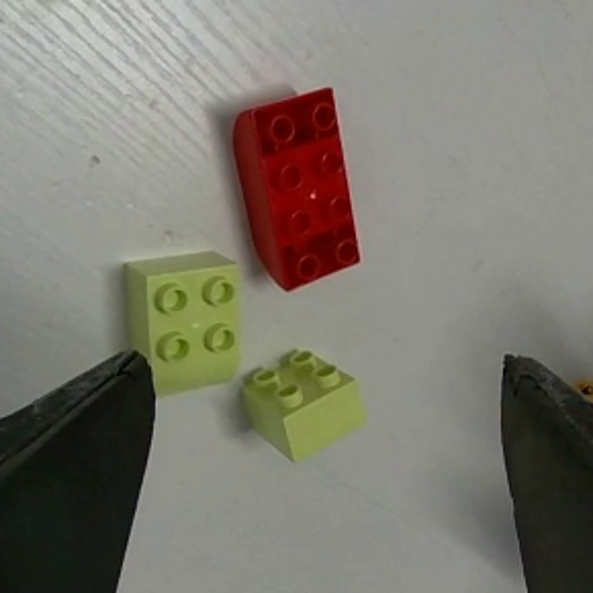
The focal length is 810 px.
the lime brick at pixel (185, 297) width	34 millimeters
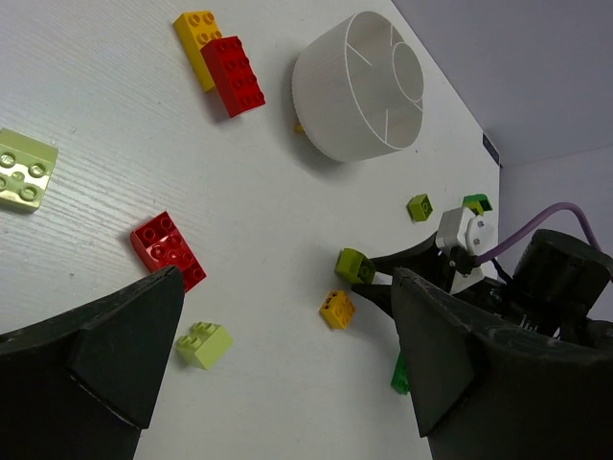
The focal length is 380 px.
the dark green lego at pixel (354, 267) width	38 millimeters
